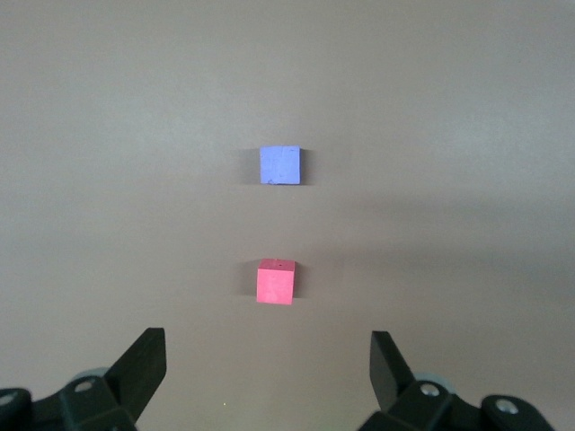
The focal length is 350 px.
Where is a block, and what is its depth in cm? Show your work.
Pixel: (276, 273)
Endpoints: (273, 302), (277, 259)
Apparent size = sqrt((277 - 273)^2 + (302 - 259)^2) = 43 px
Physical size ≈ 7.4 cm
Depth = focal length * physical size / apparent size = 350 * 7.4 / 43 = 60.2 cm
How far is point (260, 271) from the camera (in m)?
0.578
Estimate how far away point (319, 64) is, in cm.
57.4
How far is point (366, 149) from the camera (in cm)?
59.4
